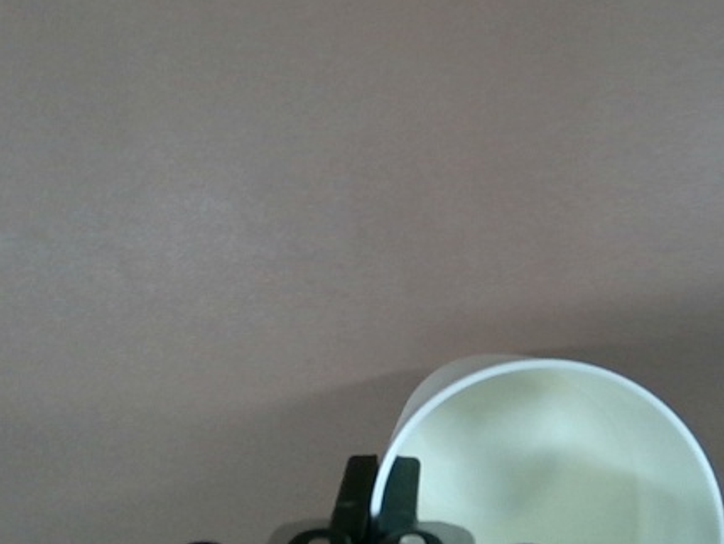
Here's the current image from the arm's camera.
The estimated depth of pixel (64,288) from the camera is 10 inches.
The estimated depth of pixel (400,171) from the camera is 10 inches.
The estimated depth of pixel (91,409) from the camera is 10 inches.
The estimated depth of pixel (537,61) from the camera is 10 inches.
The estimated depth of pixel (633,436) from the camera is 6 inches.
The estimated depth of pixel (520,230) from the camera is 10 inches.
